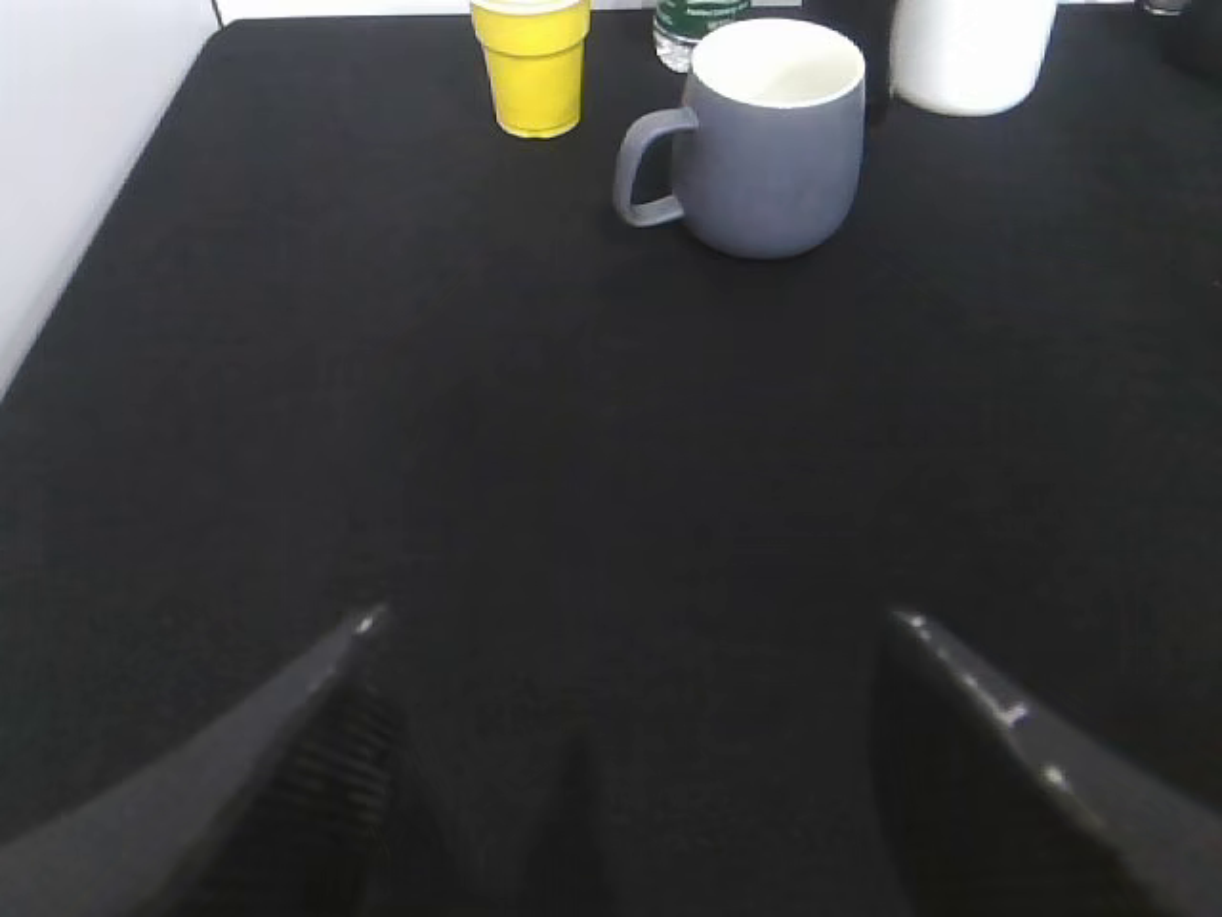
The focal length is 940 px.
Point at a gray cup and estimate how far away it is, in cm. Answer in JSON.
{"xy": [770, 123], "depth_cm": 39.8}
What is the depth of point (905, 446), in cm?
36.7
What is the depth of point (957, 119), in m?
0.529
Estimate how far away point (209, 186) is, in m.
0.489
